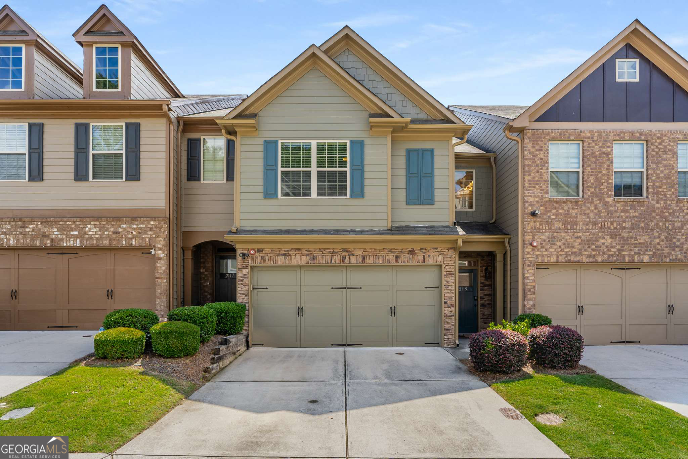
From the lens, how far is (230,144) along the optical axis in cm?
1330

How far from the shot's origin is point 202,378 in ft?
28.0

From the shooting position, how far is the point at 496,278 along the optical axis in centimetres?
1337

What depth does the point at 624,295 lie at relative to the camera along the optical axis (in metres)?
12.3

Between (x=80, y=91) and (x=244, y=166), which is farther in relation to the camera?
(x=80, y=91)

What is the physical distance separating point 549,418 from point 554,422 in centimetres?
14

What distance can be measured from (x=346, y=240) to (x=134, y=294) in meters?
6.01

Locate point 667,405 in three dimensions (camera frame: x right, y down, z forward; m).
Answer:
(5.16, 2.81, 7.34)

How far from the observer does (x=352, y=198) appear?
11.9 metres

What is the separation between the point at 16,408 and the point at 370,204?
27.0 ft

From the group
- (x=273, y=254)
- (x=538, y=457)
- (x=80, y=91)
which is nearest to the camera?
(x=538, y=457)

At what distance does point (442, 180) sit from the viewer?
481 inches

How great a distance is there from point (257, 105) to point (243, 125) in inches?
26.2

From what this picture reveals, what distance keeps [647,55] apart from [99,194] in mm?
15084

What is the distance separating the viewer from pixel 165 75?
15.3 meters

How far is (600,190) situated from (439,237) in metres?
4.65

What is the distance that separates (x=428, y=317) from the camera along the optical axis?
1192 cm

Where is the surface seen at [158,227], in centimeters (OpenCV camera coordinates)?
(-496, -6, 1229)

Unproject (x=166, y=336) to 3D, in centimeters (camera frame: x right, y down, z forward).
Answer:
(-348, 208, 898)

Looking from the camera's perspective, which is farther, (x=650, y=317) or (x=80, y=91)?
(x=80, y=91)

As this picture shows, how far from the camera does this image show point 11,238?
483 inches

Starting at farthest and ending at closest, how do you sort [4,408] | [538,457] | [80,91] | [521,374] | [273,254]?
[80,91] → [273,254] → [521,374] → [4,408] → [538,457]

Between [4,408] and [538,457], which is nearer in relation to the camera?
[538,457]
